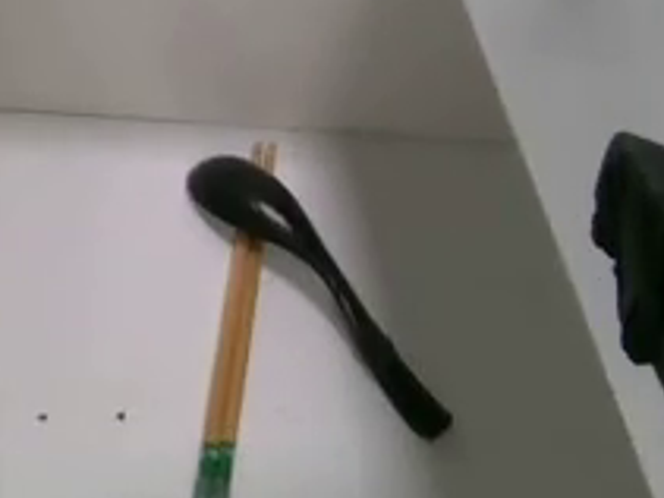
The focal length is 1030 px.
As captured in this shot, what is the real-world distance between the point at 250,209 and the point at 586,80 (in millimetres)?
193

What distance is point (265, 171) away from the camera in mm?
474

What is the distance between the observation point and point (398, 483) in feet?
1.424

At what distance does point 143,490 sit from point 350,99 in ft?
0.717

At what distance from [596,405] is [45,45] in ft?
0.930

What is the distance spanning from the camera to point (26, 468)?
37.3cm

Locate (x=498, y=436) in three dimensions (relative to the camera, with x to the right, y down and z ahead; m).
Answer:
(0.067, 0.078, 0.458)

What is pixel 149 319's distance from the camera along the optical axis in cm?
42.5

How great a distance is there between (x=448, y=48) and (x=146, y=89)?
0.142 m

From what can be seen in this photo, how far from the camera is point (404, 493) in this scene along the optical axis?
43.3 cm

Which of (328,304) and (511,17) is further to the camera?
(328,304)

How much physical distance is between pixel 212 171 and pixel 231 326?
0.073 m

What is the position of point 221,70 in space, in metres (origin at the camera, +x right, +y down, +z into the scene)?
(-0.052, -0.083, 0.471)

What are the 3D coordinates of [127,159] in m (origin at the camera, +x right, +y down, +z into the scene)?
(-0.095, -0.041, 0.464)

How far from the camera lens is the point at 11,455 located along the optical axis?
373 millimetres

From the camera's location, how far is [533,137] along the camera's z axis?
1.044 feet

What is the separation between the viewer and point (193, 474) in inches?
15.74

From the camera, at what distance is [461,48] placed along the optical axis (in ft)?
1.617

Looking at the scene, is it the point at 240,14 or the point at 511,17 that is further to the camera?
the point at 240,14

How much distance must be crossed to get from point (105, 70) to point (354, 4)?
114mm
